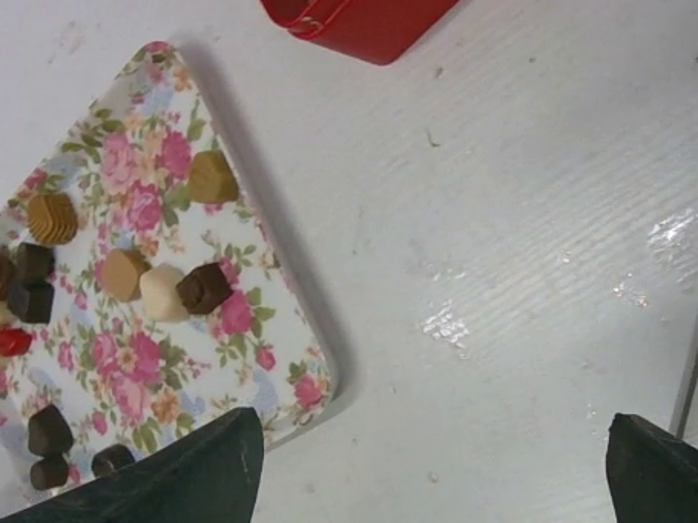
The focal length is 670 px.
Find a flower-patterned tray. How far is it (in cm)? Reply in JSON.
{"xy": [141, 378], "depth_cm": 40.3}
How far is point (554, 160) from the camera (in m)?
0.270
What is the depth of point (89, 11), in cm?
37.9
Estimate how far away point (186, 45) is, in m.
0.350
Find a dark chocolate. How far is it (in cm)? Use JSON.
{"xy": [204, 290], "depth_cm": 34.9}
